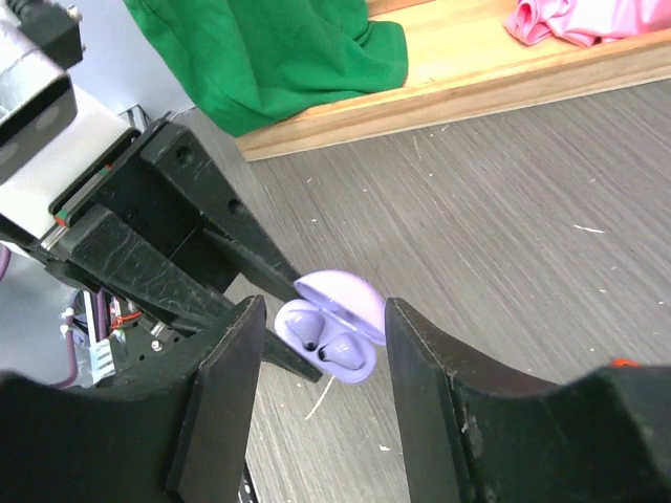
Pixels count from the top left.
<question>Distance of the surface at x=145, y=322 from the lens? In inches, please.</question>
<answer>16.1</answer>
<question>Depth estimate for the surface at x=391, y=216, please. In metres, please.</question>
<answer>0.435</answer>
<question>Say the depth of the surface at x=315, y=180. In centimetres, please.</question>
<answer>48.0</answer>
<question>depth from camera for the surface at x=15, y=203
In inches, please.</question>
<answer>6.0</answer>
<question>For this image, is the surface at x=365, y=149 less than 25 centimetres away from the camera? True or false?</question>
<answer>false</answer>
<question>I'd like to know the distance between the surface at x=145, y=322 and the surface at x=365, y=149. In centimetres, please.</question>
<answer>30.5</answer>
